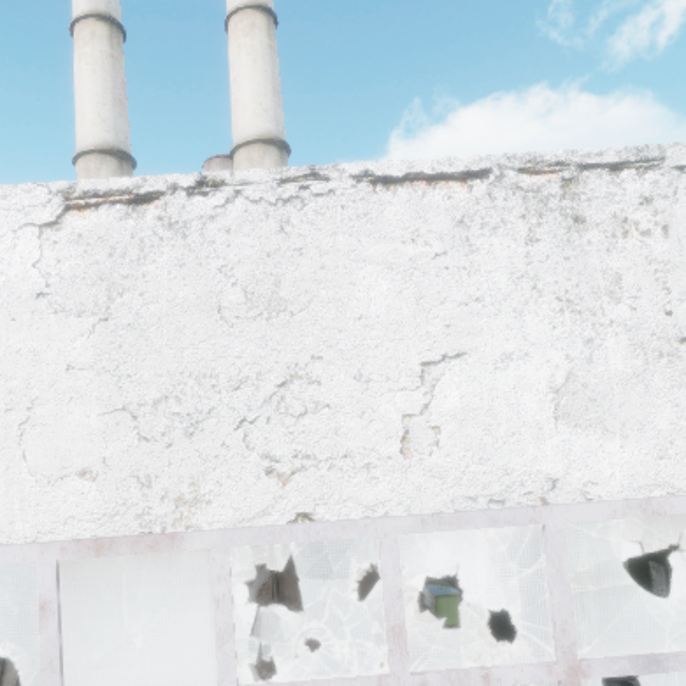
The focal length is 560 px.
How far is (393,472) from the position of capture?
4.33m

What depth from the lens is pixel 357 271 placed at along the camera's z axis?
14.9ft

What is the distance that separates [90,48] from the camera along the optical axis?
80.3 ft

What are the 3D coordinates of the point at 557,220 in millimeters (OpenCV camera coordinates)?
(1669, -955, 4829)

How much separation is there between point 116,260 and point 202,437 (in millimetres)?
1549

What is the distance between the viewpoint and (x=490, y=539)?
14.9 metres

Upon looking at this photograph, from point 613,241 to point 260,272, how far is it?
2821mm

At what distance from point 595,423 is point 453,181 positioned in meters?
2.21

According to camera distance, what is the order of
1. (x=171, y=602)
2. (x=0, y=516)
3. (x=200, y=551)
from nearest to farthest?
(x=0, y=516)
(x=171, y=602)
(x=200, y=551)

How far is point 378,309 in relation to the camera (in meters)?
4.52

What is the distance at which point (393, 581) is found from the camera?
4.24 m

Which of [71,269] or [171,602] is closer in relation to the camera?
[71,269]

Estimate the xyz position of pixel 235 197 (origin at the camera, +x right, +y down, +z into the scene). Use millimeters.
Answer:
(-871, -1147, 4504)

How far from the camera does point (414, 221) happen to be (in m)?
4.67

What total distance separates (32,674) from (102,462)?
847 centimetres

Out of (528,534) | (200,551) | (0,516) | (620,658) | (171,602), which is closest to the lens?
(0,516)

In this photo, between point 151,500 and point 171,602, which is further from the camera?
point 171,602

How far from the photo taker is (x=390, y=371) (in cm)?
445

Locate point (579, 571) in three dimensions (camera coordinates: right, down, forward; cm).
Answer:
(510, 503, 1263)

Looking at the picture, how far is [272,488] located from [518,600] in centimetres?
1147

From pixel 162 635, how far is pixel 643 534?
13.5m

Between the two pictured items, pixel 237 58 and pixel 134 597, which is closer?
pixel 134 597

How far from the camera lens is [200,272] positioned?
4.37 meters
